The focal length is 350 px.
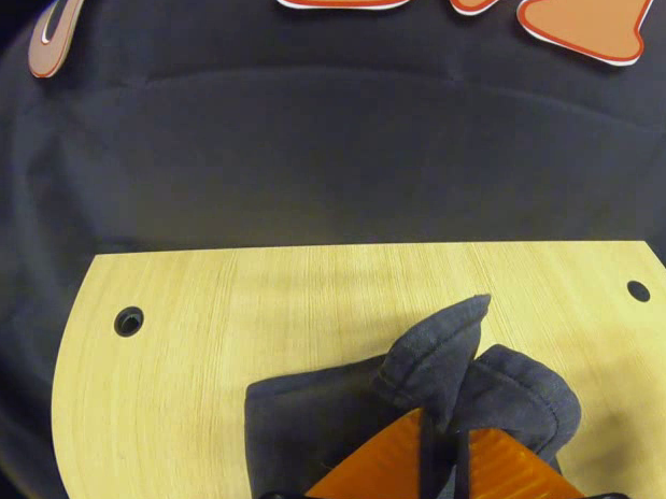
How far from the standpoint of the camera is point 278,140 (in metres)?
0.391

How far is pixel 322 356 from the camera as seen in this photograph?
42.1cm

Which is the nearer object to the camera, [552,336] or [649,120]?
[649,120]

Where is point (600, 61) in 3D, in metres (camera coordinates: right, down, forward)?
(0.259, -0.245, 0.234)

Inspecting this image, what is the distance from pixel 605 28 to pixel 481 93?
16.2cm

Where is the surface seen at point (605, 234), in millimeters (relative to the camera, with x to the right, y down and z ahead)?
(535, -42, 529)

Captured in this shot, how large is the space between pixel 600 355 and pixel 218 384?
554mm

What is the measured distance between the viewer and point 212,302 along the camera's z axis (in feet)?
1.639

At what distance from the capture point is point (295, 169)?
43.4 cm

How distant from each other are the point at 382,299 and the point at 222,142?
0.323 meters

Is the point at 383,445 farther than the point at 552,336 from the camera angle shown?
No

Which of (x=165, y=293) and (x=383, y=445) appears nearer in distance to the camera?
(x=383, y=445)

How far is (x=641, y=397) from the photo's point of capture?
30.6 cm

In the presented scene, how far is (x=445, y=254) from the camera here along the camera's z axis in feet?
1.799

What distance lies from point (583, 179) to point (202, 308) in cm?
61.3

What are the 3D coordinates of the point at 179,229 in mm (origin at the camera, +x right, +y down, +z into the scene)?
(-263, -39, 540)

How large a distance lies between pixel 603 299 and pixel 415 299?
34.4 cm

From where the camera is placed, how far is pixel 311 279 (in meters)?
0.520

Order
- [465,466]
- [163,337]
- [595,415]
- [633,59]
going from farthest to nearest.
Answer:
[163,337] > [595,415] > [633,59] > [465,466]

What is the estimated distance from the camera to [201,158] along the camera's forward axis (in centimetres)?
41.4

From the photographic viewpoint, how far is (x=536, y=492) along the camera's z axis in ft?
0.202

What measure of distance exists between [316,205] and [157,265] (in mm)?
323

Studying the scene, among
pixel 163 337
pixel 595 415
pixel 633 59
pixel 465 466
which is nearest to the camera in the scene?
pixel 465 466
